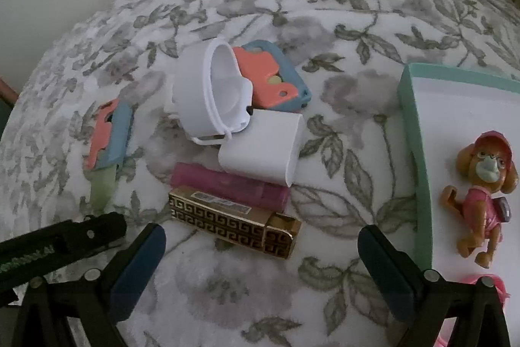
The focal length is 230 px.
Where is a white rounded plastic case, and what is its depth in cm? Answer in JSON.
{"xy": [261, 148], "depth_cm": 13.1}
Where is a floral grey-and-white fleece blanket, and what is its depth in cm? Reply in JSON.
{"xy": [241, 300], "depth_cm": 12.5}
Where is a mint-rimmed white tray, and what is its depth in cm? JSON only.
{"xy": [413, 132], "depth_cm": 12.3}
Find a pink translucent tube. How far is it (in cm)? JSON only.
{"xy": [231, 186], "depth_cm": 14.5}
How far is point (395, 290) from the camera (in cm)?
6.7
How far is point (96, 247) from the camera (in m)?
0.13
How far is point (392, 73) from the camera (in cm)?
16.1
